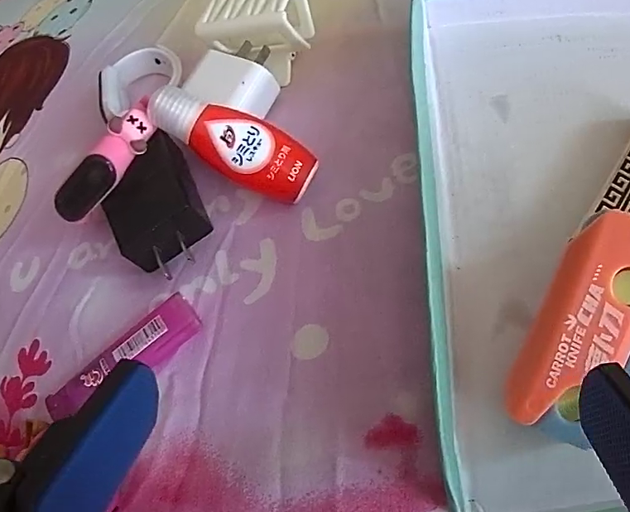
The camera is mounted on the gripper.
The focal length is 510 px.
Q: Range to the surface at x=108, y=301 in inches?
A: About 8.5 in.
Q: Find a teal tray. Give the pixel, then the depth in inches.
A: x=430, y=211, 6.3 in
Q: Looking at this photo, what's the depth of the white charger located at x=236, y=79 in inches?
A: About 8.6 in.
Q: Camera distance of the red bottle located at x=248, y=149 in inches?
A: About 7.8 in.
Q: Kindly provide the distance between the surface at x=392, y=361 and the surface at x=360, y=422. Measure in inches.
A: About 0.9 in.
